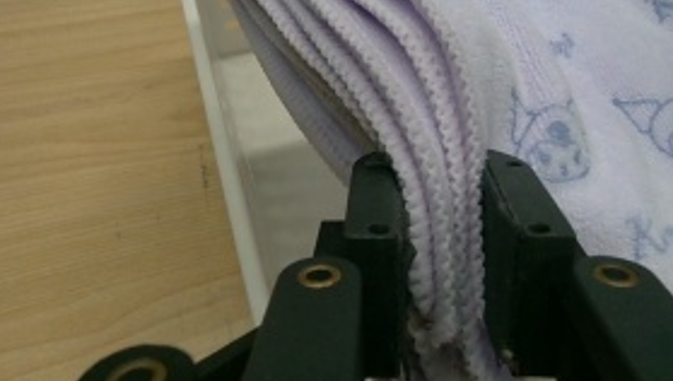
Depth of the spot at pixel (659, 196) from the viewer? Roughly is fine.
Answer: approx. 12 centimetres
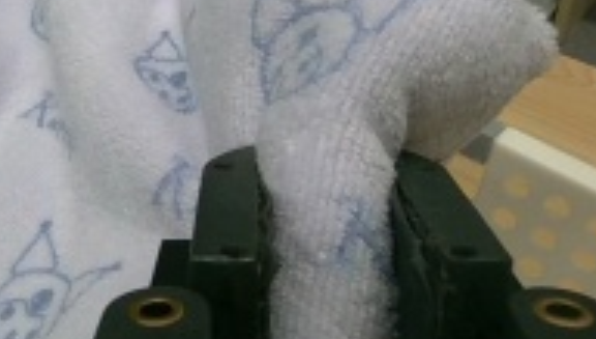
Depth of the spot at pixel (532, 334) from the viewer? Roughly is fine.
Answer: approx. 7 centimetres
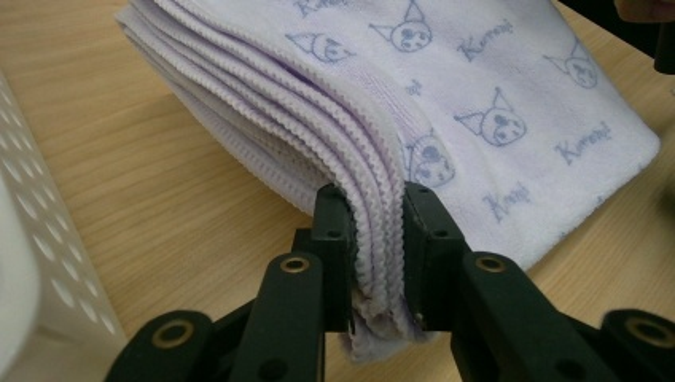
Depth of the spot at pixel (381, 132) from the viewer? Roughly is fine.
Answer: approx. 10 centimetres
